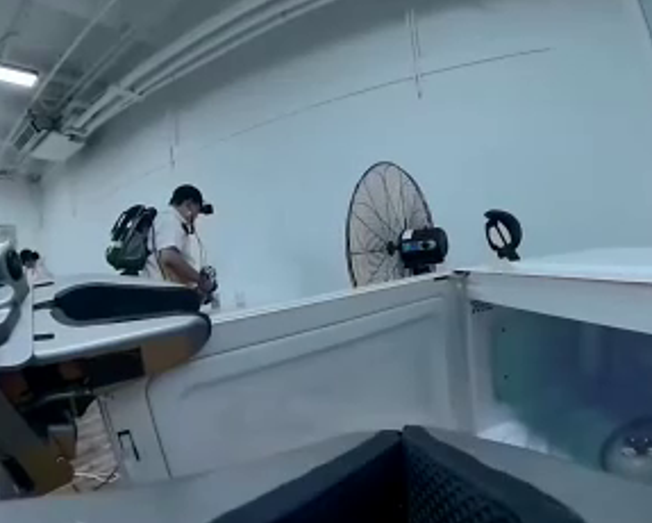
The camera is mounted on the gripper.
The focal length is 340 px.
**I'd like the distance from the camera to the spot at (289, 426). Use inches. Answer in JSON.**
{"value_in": 10.5}

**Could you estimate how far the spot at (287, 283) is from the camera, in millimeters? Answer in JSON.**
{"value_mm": 2481}

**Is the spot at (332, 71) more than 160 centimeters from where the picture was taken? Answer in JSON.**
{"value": true}

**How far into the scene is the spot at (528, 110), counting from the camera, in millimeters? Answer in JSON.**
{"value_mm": 1523}

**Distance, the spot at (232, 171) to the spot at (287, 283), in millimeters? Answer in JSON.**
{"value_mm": 988}

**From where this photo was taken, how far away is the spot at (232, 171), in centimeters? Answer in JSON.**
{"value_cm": 269.5}

